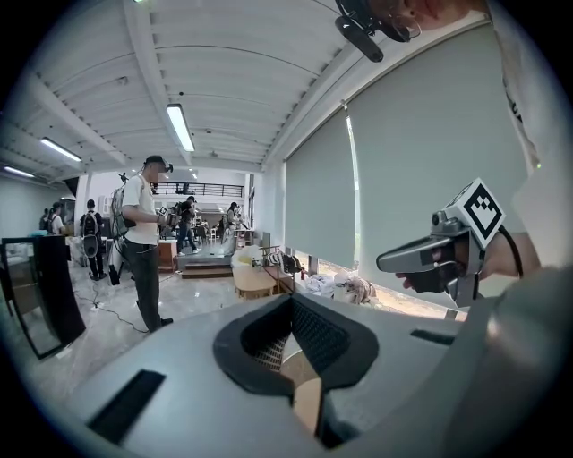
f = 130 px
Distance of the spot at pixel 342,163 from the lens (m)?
1.354
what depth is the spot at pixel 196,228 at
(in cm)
464.2
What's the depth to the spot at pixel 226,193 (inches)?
187.5
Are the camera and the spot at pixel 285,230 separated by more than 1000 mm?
Yes
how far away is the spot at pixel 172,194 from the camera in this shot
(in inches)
174.3
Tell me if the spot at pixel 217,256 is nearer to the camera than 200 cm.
No
